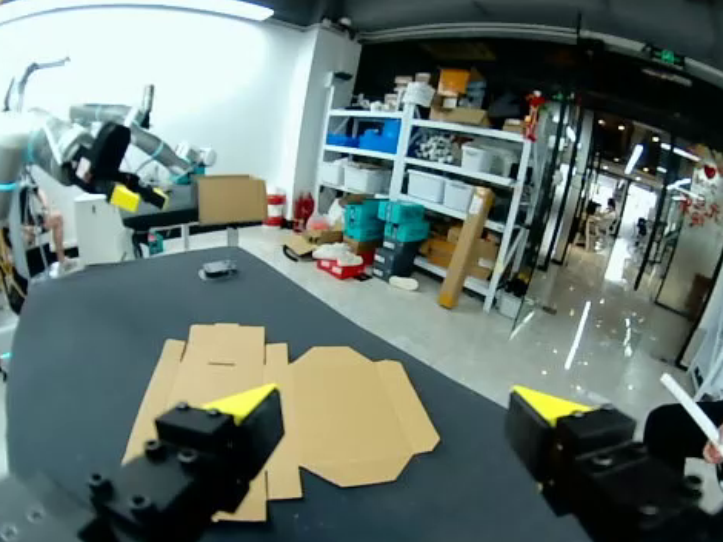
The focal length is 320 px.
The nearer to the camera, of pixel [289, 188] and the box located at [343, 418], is the box located at [343, 418].
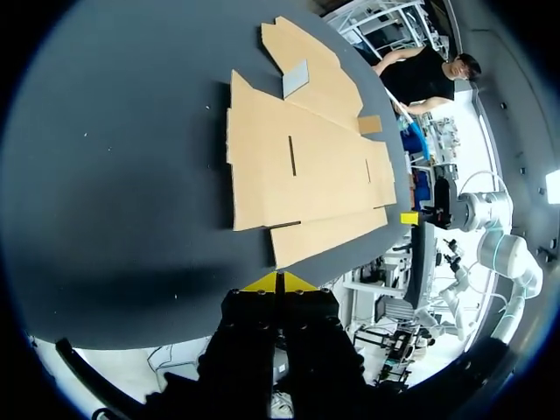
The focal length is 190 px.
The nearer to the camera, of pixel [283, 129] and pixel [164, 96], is pixel [164, 96].
